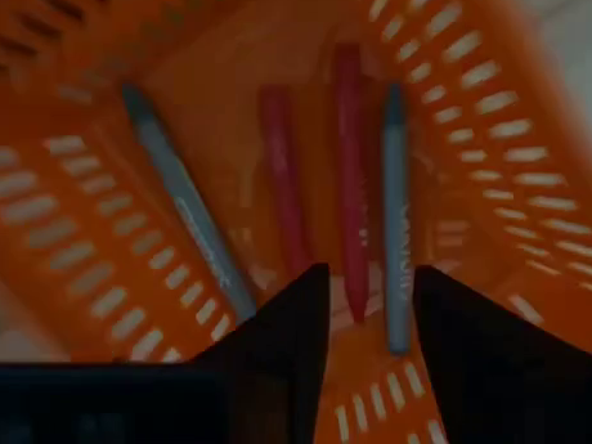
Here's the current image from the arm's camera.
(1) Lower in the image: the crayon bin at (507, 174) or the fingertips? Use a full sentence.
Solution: In the image, the fingertips appear lower than the crayon bin at (507, 174).
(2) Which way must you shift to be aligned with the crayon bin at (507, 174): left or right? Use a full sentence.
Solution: Horizontally, the crayon bin at (507, 174) is offset from the gripper to the right.
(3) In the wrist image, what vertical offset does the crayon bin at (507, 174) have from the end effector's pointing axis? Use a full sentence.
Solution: Measured in the wrist cam image, the crayon bin at (507, 174)'s vertical distance from the end effector's aim line is 0.03 metres up.
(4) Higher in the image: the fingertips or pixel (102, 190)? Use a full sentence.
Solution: Pixel (102, 190) is higher in the image.
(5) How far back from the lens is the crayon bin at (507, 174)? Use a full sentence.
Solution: The distance between the lens and the crayon bin at (507, 174) is 0.11 metres.
